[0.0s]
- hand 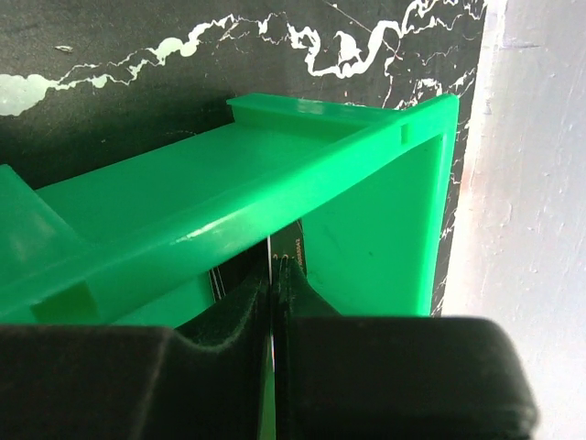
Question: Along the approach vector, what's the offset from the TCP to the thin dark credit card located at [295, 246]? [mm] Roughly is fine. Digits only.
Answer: 30

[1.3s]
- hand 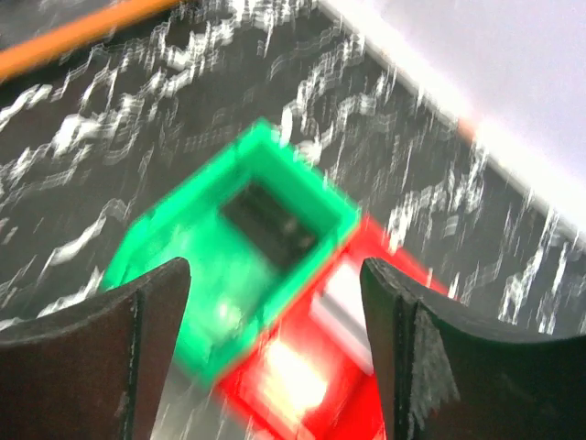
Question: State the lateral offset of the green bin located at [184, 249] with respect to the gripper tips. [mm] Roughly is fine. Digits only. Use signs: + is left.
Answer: +91

